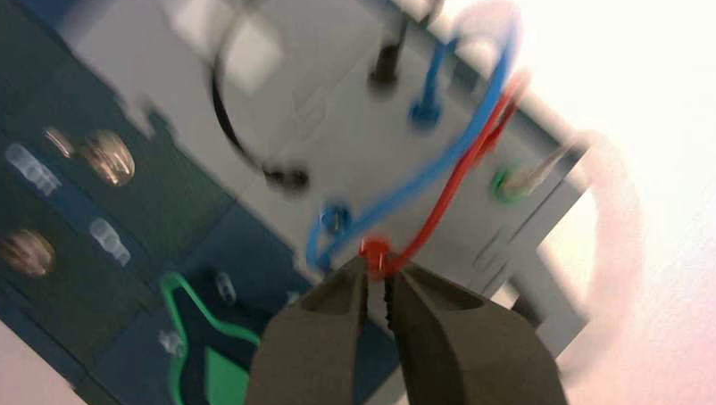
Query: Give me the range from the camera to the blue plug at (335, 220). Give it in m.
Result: 0.160 metres.
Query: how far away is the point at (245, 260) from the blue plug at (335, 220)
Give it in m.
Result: 0.042 metres.
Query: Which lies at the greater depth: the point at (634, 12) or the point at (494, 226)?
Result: The point at (634, 12).
